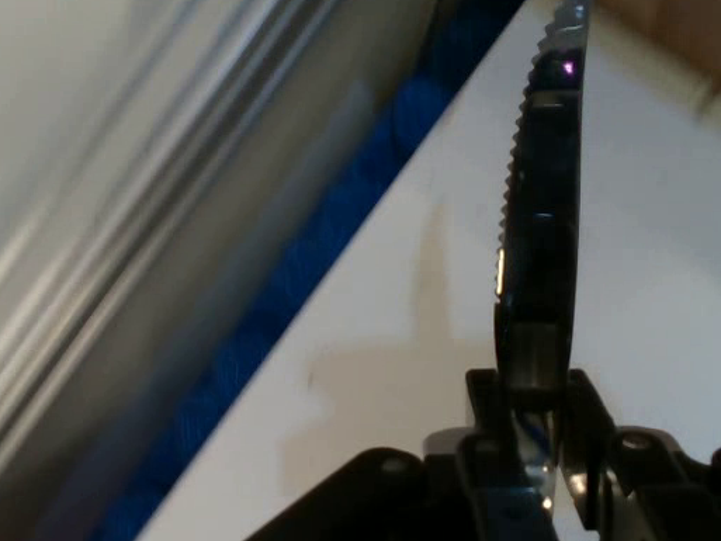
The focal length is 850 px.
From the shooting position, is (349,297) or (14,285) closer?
(349,297)

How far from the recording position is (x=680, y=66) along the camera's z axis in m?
0.404

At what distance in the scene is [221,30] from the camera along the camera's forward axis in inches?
19.76

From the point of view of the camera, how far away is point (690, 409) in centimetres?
37.7

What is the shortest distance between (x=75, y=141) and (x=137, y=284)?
10.0cm

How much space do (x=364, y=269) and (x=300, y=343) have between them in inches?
2.01

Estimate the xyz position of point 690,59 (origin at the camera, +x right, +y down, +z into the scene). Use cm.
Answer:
(15.3, -9.8, 39.5)

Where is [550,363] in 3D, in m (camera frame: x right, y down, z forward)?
(0.037, 0.018, 0.165)

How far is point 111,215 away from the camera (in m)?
0.514

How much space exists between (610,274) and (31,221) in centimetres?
33.5

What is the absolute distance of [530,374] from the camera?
0.167 meters

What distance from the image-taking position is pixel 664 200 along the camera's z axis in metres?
0.395

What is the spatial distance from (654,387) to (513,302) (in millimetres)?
247

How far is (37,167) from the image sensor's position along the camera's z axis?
1.693ft

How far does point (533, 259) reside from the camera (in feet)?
0.529

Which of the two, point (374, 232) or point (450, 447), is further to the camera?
point (374, 232)

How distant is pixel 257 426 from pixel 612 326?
0.183 meters

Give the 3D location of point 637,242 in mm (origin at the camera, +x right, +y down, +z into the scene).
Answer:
(129, -13, 396)

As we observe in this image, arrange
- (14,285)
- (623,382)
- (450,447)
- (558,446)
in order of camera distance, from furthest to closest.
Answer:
1. (14,285)
2. (623,382)
3. (558,446)
4. (450,447)

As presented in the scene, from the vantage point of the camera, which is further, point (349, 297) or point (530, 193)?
point (349, 297)

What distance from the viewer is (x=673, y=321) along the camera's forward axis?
38.5cm

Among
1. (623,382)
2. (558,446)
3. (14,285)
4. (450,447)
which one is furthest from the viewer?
(14,285)

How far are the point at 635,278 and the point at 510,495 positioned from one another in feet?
0.983
